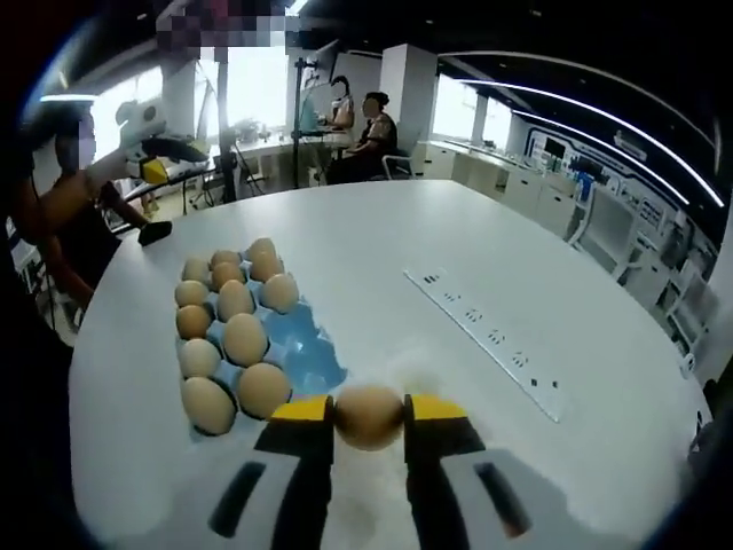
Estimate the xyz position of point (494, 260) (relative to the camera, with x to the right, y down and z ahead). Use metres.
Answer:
(0.231, -0.040, 0.404)

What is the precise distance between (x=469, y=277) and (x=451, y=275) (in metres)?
0.029

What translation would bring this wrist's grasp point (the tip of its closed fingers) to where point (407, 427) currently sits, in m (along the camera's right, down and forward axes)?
(0.004, 0.005, -0.042)

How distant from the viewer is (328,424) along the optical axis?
0.077m

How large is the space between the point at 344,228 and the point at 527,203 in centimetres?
226.0

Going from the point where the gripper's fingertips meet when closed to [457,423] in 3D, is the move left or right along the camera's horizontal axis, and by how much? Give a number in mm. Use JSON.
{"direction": "right", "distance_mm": 21}

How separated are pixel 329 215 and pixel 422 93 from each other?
13.724ft

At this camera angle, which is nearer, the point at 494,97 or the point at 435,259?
the point at 435,259

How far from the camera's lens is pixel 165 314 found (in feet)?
0.751

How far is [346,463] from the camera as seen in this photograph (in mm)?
121

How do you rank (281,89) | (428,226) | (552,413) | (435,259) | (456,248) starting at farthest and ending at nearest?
(281,89) → (428,226) → (456,248) → (435,259) → (552,413)

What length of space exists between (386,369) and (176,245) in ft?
1.500

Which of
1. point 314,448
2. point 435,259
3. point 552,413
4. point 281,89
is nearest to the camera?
point 314,448

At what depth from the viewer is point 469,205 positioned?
25.77 inches

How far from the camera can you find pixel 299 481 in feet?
0.148

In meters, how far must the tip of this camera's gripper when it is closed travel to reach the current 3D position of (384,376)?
0.052

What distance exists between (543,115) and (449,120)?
118.51 inches

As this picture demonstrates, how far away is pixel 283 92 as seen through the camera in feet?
9.712

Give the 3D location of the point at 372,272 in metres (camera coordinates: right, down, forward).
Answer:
(0.004, -0.014, 0.338)

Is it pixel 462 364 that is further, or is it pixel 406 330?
pixel 406 330

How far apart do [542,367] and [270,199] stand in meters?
0.648

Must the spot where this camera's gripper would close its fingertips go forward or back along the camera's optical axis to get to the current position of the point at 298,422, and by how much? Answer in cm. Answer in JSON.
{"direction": "back", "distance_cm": 5.2}

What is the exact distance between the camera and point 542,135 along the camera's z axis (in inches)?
173.94

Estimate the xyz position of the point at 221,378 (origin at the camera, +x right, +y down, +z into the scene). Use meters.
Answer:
(-0.116, 0.075, 0.151)

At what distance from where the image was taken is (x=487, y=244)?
0.454m

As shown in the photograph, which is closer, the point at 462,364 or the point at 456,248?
the point at 462,364

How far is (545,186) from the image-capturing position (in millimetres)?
1674
